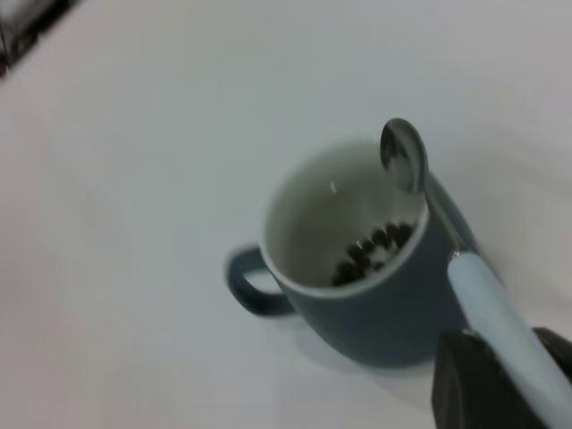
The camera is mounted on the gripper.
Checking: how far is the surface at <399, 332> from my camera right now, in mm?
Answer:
232 millimetres.
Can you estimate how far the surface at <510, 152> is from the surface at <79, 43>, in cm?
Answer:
51.5 centimetres.
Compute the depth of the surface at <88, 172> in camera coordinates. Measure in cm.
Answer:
49.5 centimetres.
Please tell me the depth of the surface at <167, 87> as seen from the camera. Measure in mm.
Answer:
502 millimetres.
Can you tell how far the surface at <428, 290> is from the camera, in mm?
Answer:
221 millimetres.
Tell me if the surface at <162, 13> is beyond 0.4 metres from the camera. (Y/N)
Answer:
Y.
